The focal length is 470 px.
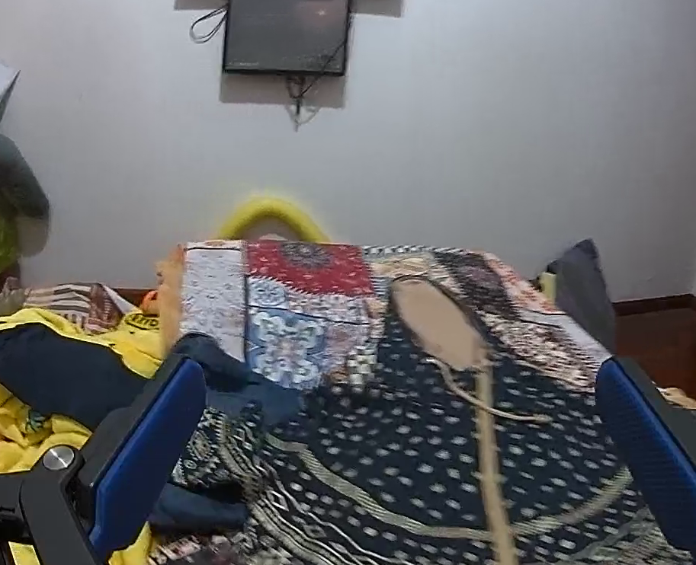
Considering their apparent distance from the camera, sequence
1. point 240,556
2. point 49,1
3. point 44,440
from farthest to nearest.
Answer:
point 49,1
point 44,440
point 240,556

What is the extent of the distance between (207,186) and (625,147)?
65.15 inches

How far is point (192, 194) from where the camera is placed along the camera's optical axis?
5.035ft

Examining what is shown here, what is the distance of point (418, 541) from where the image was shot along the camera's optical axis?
1.200 feet

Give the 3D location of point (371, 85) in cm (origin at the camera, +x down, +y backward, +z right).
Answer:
(-65.2, -145.4, 7.0)

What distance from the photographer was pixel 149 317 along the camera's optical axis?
684mm

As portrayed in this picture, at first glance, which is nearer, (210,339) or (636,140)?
(210,339)

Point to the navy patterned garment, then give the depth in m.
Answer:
(437, 497), 0.423 m

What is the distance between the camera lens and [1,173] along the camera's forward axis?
1.206 meters

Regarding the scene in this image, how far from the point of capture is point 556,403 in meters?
0.534

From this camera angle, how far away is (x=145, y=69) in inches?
52.98

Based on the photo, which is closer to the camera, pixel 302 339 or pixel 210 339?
pixel 210 339

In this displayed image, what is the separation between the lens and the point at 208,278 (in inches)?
28.92

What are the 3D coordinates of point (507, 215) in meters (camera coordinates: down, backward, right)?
(-0.249, -1.694, 0.605)

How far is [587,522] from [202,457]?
0.389 m

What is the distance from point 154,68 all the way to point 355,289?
3.597 ft

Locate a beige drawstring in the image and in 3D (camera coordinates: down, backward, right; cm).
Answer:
[502, 512], at (22.3, -38.8, 13.8)

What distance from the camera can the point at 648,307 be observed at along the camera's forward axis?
1972 millimetres

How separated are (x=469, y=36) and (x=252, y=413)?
1430mm
